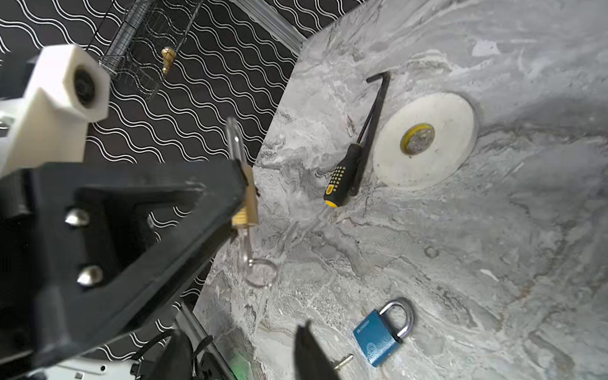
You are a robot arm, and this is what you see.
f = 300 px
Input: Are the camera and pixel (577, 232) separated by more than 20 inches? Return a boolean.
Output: false
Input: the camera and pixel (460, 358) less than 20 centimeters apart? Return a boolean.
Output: false
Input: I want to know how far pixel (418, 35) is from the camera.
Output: It's about 48.4 centimeters away.
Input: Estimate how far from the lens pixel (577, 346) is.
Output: Roughly 24.4 centimeters.
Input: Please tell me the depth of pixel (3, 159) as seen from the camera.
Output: It's 10.6 centimeters away.
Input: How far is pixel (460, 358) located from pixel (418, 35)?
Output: About 40.3 centimeters.
